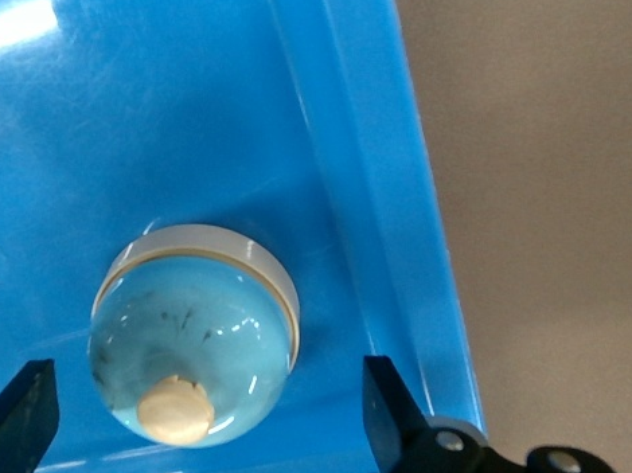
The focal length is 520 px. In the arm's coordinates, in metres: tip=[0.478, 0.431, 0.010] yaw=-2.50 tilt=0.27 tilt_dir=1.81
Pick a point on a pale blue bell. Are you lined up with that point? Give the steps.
Pale blue bell: pixel (194, 339)
Spot straight below the gripper: (209, 367)
Error right in the picture ~ 0.000 m
Error up in the picture ~ 0.029 m
Picture right, in the arm's axes = (cos(yaw), sin(yaw)) = (cos(-2.50), sin(-2.50)) = (-0.801, -0.598)
Picture up, in the arm's axes = (-sin(yaw), cos(yaw)) = (0.598, -0.801)
Move = error right * picture right + error up * picture up = 0.000 * (-0.801, -0.598) + 0.029 * (0.598, -0.801) = (0.017, -0.023) m
Goal = tip + move = (0.478, 0.431) + (0.017, -0.023) = (0.495, 0.408) m
Length of the move = sqrt(0.017**2 + (-0.023)**2) = 0.029 m
Lined up (within 0.02 m)? 0.029 >= 0.02, so no
